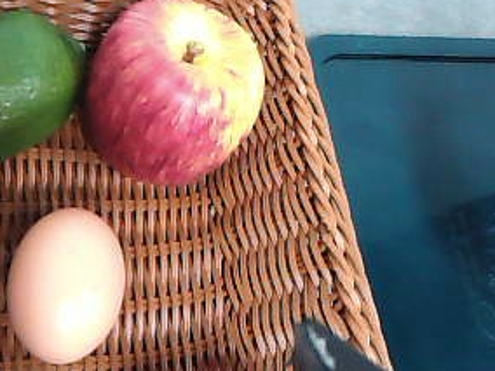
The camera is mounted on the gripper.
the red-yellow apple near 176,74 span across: 6.7 centimeters.
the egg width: 4.3 centimeters.
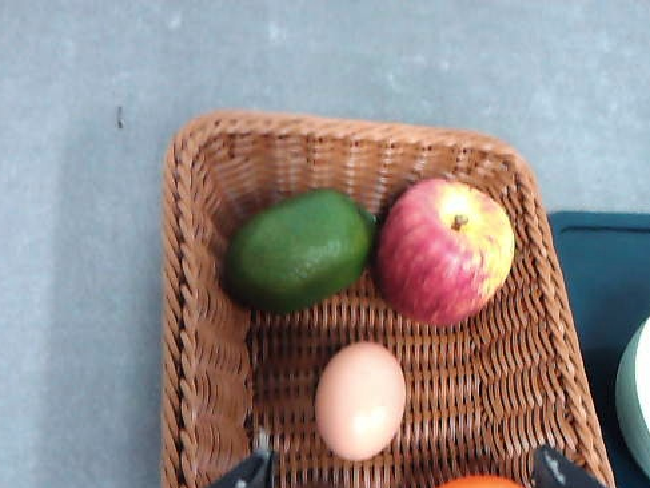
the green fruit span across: 5.0 centimeters.
